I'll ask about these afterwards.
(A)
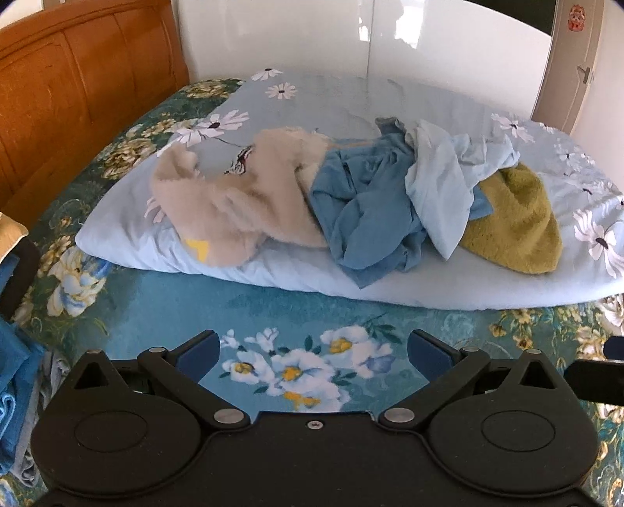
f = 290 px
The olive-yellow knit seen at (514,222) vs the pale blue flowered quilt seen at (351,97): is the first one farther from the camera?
No
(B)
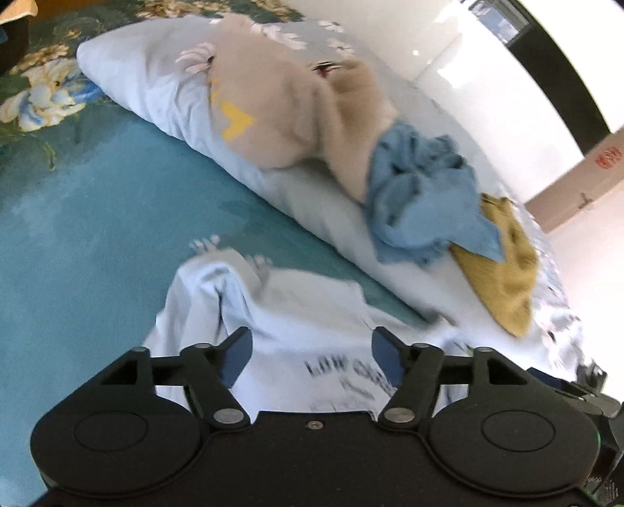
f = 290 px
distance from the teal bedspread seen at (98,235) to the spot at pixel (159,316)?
10.5cm
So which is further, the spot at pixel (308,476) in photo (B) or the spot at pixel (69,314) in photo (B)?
The spot at pixel (69,314) in photo (B)
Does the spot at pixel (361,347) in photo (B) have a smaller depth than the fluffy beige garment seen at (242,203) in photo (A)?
Yes
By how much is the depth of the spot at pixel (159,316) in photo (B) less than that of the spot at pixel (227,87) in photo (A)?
86.2cm
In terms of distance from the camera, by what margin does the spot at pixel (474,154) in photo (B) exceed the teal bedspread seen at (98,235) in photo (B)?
81.6cm
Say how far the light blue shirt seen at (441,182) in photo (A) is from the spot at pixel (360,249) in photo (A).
16.8cm
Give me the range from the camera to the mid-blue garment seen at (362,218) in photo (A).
38.6cm
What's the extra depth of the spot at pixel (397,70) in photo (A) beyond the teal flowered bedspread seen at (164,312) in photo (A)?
86.5cm
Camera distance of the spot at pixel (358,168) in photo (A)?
44.4cm
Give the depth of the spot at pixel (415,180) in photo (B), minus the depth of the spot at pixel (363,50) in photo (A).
-86.4cm
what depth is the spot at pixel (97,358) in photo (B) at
17.6cm
